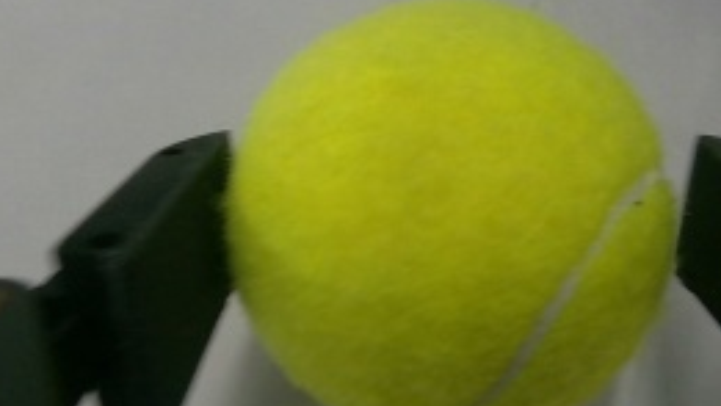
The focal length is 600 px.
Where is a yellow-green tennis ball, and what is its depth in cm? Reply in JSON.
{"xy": [454, 205], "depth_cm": 6.4}
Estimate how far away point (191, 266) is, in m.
0.080
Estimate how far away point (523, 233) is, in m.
0.065
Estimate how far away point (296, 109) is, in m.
0.072
